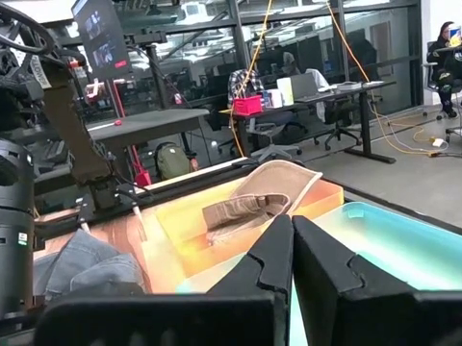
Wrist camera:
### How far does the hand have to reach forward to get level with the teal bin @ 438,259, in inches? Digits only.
7.3

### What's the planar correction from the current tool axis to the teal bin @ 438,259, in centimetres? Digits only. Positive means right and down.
[17.4, 15.0]

